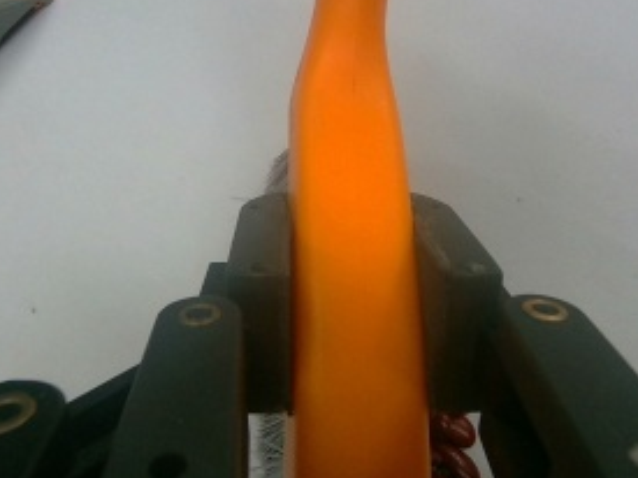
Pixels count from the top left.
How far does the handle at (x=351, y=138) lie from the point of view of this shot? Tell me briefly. The handle at (x=351, y=138) appears at a camera distance of 9.1 cm.
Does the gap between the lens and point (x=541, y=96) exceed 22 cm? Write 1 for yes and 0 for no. 0
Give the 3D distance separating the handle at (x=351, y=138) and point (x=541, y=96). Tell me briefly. A string stretched from the handle at (x=351, y=138) to point (x=541, y=96) would measure 10.4 cm.
